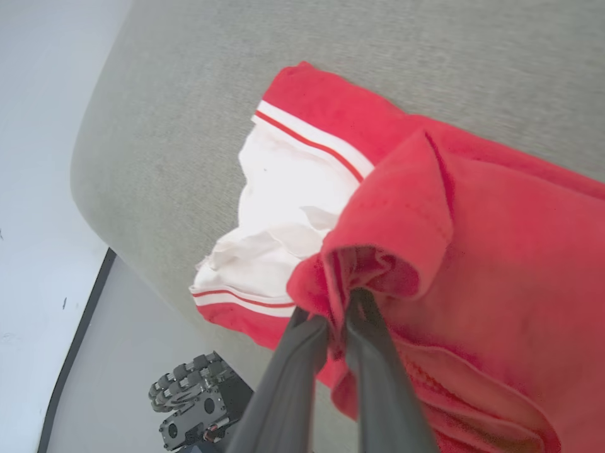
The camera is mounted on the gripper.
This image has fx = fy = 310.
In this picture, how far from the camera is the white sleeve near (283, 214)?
19.7 cm
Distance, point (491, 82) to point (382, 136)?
6.7 cm
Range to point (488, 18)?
16.8 cm
